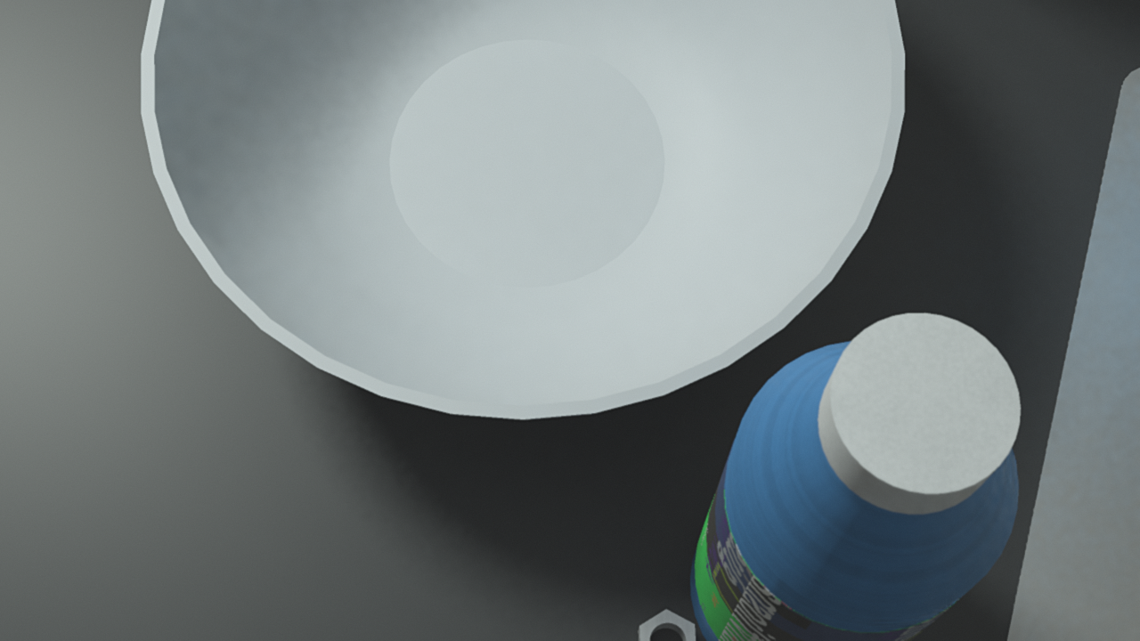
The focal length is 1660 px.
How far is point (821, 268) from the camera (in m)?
0.36
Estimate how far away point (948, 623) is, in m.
0.39
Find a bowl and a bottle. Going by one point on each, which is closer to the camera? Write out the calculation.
Bowl: at (522, 182), depth ~ 42.9 cm
Bottle: at (863, 489), depth ~ 26.6 cm
Depths: 26.6 < 42.9
Answer: bottle
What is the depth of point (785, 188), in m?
0.41
